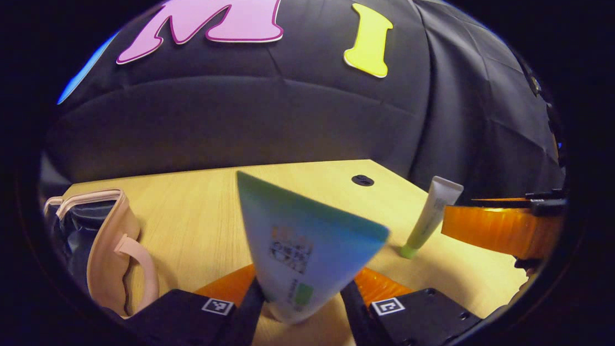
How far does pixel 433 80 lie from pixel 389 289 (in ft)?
2.71

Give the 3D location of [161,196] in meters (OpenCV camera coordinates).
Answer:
(-0.283, 0.048, 0.255)

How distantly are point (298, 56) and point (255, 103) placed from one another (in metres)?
0.16

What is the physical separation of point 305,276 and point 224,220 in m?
0.22

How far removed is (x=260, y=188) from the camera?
0.06 m

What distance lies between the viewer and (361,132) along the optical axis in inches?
19.14

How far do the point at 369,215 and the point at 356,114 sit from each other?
0.31 metres

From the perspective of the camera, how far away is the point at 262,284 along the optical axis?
0.08 metres

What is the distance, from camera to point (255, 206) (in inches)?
2.42

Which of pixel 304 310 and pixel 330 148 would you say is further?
pixel 330 148

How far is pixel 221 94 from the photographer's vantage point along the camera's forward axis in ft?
0.96

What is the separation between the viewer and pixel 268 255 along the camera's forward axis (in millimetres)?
65

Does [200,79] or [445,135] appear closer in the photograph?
[200,79]

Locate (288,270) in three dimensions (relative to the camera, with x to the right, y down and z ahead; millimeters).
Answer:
(-8, 45, 62)

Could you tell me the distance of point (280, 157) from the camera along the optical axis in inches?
16.93

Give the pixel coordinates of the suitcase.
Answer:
(108, 244)

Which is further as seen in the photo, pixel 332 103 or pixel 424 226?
pixel 332 103

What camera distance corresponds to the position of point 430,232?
17.0cm

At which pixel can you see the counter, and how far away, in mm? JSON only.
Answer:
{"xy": [200, 211], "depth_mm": 247}

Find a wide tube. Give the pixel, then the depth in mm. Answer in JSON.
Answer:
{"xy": [305, 250], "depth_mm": 55}
